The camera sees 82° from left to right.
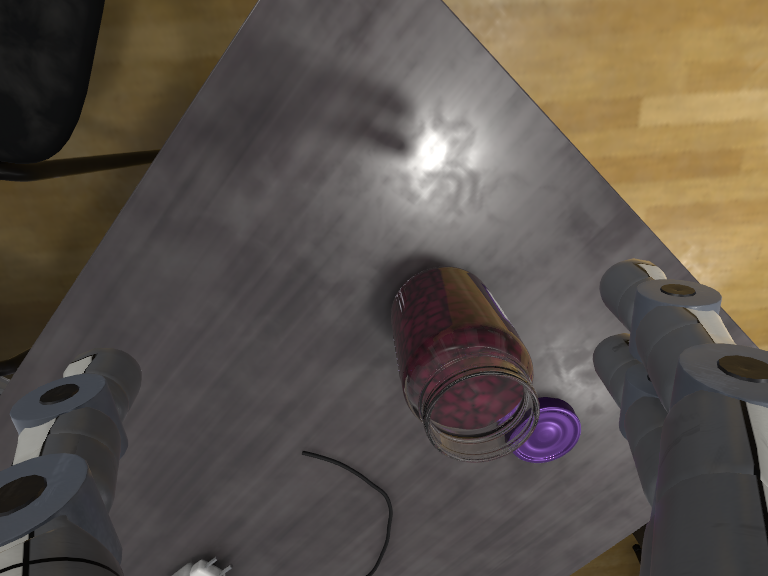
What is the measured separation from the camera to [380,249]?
1.127 feet

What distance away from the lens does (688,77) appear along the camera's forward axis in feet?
3.32

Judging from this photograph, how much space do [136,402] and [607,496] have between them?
1.583 ft

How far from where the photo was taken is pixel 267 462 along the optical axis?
42.7 cm

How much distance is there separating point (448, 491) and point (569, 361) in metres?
0.19

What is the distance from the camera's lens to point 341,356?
38.2 cm

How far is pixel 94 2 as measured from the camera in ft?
1.66

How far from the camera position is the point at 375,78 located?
29.3 cm

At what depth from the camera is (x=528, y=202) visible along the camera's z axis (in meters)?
0.34

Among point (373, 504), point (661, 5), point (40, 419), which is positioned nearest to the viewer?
point (40, 419)

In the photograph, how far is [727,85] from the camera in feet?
3.37

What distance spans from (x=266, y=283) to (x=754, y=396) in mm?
322

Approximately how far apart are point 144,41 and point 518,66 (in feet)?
2.61

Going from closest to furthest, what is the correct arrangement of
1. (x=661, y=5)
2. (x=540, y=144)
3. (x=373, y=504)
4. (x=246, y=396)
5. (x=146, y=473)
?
1. (x=540, y=144)
2. (x=246, y=396)
3. (x=146, y=473)
4. (x=373, y=504)
5. (x=661, y=5)

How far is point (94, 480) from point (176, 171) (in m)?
0.27

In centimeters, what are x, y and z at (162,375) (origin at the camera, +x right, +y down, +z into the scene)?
(-18.9, 7.5, 37.8)

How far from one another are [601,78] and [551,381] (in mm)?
883

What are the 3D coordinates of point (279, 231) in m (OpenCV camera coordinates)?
(-0.078, -0.042, 0.332)

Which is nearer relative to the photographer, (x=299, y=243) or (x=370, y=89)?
(x=370, y=89)

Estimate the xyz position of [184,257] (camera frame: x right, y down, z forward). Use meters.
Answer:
(-0.151, -0.023, 0.336)

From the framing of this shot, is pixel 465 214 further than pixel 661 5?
No

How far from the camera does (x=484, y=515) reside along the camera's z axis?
18.81 inches

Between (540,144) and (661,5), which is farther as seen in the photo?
(661,5)
